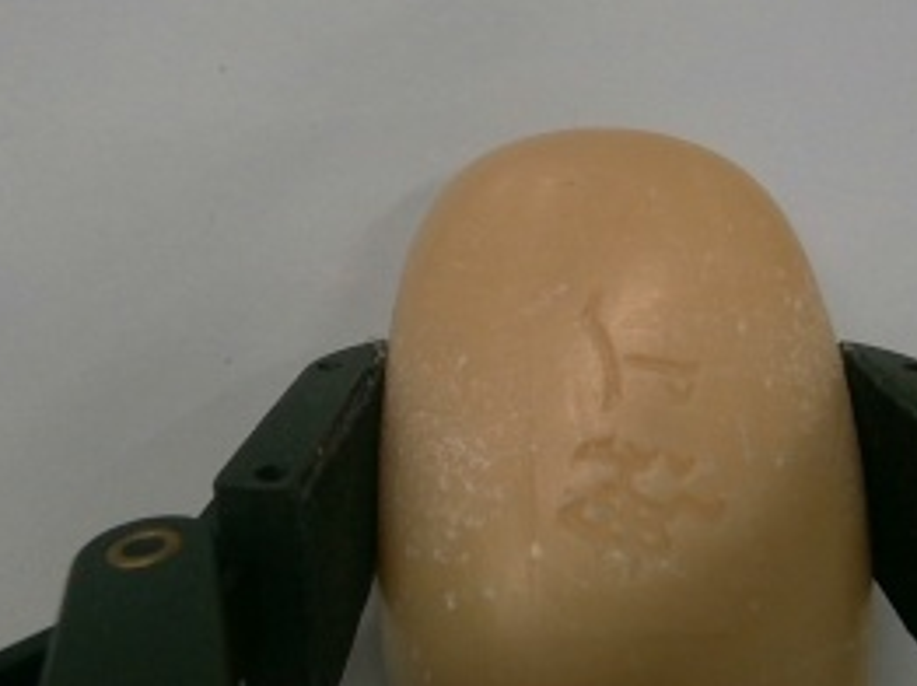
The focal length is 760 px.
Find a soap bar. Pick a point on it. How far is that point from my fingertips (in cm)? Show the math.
Where the fingertips would meet: pixel (601, 397), depth: about 11.2 cm
Soap bar: pixel (628, 572), depth: about 7.0 cm
Forward = object depth - fingertip depth = 7.0 - 11.2 = -4.2 cm
Right of the fingertips: about -0.1 cm
Down from the fingertips: about 1.4 cm
Distance = sqrt(forward^2 + right^2 + down^2) = sqrt((-4.2)^2 + (-0.1)^2 + 1.4^2) = 4.4 cm
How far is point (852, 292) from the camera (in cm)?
12.0
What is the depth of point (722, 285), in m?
0.084
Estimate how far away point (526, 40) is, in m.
0.138
